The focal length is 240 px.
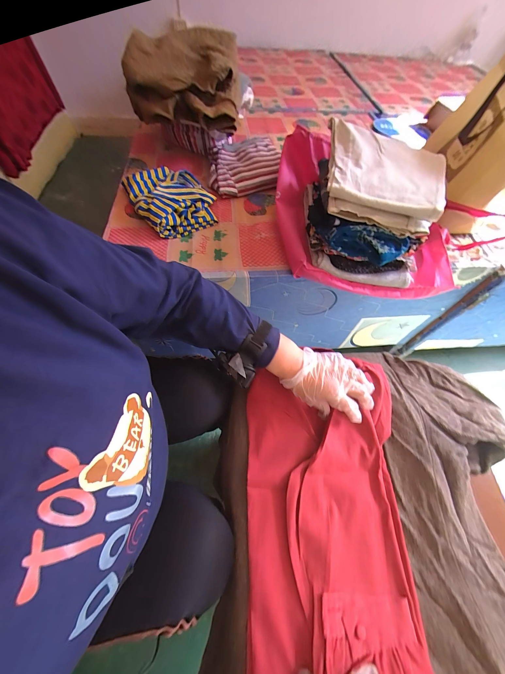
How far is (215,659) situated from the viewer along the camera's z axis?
33.8 cm

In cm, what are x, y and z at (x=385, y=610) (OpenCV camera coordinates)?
(18.5, 38.1, 33.5)

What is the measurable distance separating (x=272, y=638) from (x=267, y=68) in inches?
71.86

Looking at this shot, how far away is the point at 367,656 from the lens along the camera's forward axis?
0.31 m

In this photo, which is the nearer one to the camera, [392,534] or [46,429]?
[46,429]

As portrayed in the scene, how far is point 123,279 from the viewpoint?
0.27 metres

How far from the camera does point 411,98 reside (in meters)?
1.13

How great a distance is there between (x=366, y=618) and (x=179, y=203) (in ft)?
2.69

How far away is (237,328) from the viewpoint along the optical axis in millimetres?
375

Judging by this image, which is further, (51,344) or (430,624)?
(430,624)

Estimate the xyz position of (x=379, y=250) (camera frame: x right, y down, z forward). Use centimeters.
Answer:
(24.3, -16.6, 46.2)

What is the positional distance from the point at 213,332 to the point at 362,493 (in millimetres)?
358

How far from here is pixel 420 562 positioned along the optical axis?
1.202 feet

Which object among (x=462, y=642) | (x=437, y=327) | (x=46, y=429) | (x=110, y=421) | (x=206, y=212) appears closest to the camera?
(x=46, y=429)

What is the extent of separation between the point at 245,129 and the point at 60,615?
4.506ft

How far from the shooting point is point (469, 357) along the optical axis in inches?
39.88

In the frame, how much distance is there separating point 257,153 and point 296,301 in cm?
44.1

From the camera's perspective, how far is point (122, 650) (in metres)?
0.57

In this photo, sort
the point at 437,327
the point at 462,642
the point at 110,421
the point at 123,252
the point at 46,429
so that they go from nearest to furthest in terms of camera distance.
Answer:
the point at 46,429 < the point at 110,421 < the point at 123,252 < the point at 462,642 < the point at 437,327

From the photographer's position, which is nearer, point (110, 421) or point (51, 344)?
point (51, 344)

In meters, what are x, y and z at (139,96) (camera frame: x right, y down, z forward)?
(-0.283, -0.603, 0.604)

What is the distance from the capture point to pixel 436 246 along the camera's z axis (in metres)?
0.56

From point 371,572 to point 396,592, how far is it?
41 mm
